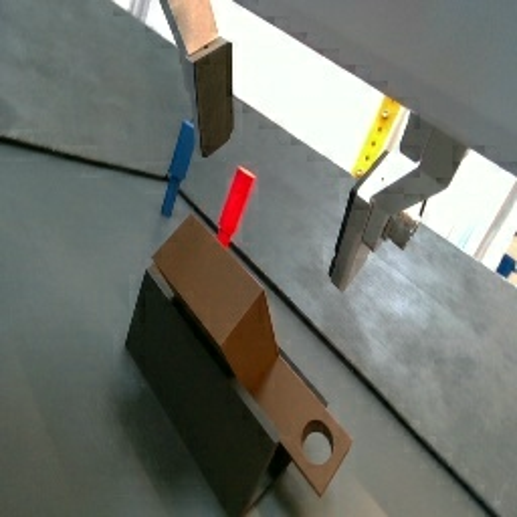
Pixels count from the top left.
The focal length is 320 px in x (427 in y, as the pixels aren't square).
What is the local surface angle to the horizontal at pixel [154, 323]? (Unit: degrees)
around 89 deg
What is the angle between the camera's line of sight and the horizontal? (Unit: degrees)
around 17 deg
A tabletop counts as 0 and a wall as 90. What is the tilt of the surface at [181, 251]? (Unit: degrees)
around 50 deg
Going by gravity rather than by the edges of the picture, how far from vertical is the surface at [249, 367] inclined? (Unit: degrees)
around 1 deg
